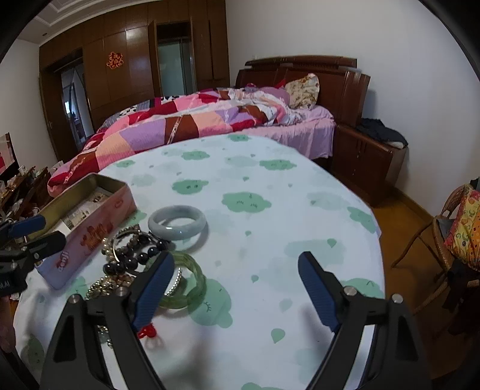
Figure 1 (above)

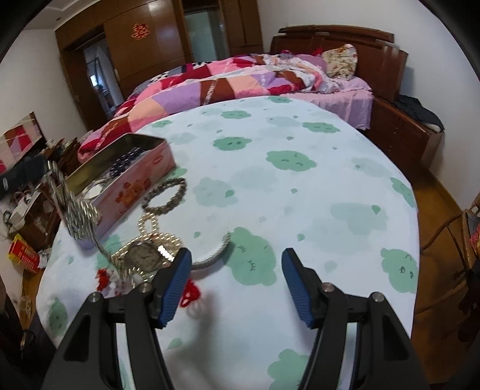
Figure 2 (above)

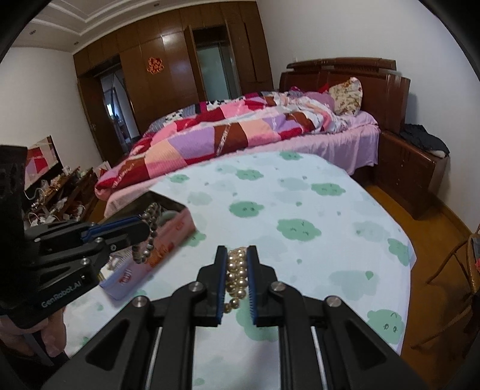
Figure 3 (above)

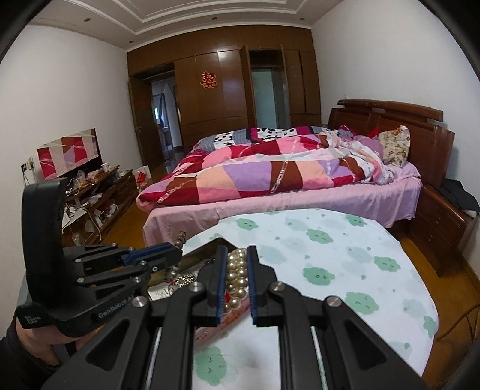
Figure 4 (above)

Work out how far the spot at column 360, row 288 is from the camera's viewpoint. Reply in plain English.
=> Approximately 25.5 centimeters.
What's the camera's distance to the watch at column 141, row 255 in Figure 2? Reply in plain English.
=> I'd say 15.3 centimeters.
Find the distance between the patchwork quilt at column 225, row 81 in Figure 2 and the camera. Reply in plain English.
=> Depth: 83.3 centimeters.
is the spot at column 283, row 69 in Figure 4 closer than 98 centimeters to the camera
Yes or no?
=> no
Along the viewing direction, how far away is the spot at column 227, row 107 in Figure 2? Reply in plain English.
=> 39.9 centimeters or so.
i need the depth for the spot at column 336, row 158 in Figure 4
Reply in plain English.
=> Approximately 103.4 centimeters.
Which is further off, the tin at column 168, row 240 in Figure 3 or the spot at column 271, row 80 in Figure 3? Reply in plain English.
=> The spot at column 271, row 80 in Figure 3 is farther.
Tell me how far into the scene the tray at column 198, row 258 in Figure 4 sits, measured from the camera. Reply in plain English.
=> The camera is 36.7 centimeters from the tray at column 198, row 258 in Figure 4.
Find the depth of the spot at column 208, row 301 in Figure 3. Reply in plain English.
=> I'd say 7.2 centimeters.
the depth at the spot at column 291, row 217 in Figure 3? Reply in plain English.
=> The spot at column 291, row 217 in Figure 3 sits about 29.2 centimeters away.
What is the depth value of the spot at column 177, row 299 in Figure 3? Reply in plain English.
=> It's roughly 6.8 centimeters from the lens.
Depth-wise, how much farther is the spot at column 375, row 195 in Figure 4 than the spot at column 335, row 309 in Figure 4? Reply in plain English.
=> Something like 80.0 centimeters.
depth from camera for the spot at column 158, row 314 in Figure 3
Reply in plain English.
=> Depth: 6.2 centimeters.
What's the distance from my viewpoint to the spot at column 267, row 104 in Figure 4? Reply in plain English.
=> It's about 351.8 centimeters away.
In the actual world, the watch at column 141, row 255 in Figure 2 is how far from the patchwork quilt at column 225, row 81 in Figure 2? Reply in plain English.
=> Estimated: 98.7 centimeters.
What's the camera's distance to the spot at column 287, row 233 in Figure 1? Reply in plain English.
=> About 20.7 centimeters.
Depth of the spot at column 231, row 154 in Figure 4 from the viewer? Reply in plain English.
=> 115.6 centimeters, roughly.
